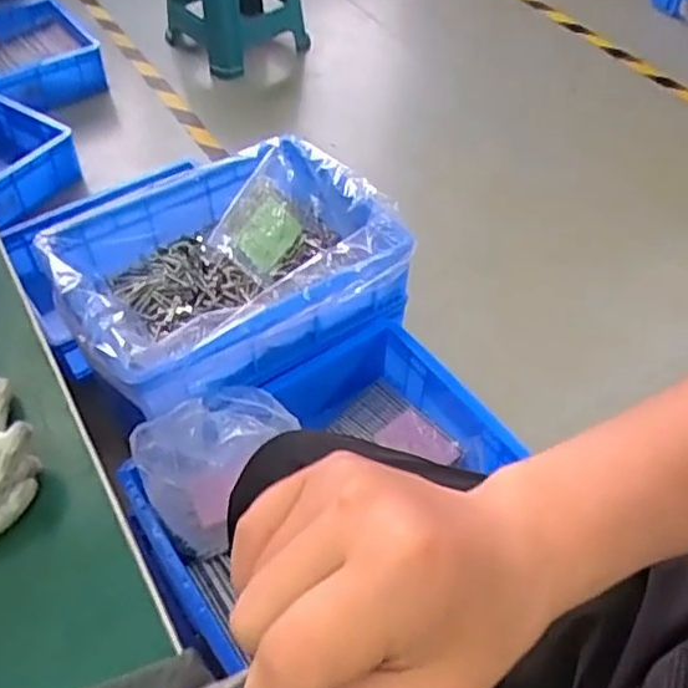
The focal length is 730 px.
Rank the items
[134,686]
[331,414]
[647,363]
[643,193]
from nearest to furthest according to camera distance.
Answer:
[134,686] → [331,414] → [643,193] → [647,363]

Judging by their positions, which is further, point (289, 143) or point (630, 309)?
point (630, 309)

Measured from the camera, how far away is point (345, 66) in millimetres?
1433

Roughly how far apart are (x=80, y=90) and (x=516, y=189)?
2.860ft

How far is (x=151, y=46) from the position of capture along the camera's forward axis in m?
1.579

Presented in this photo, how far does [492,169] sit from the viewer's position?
1433 mm

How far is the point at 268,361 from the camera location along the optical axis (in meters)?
0.894

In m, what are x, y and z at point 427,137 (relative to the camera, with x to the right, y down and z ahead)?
(0.168, -0.417, 1.476)

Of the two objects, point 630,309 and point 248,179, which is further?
point 630,309

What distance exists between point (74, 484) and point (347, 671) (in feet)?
0.371

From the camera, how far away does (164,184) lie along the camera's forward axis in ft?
3.088

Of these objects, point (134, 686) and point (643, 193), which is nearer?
point (134, 686)

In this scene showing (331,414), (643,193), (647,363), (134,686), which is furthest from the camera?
(647,363)

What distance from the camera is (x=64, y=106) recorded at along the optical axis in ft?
4.669

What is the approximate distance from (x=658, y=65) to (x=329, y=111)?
0.730 metres

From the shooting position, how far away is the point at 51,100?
1.410 m

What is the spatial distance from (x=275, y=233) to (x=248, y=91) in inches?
28.11

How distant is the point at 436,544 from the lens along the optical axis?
18.4cm

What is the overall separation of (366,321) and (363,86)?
0.663 meters

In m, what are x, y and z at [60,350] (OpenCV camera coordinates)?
(-0.407, 0.009, 1.053)

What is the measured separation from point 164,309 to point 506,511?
0.778 meters

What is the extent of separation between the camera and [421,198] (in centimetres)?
158.0

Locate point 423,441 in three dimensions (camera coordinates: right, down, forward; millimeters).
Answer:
(102, 124, 932)
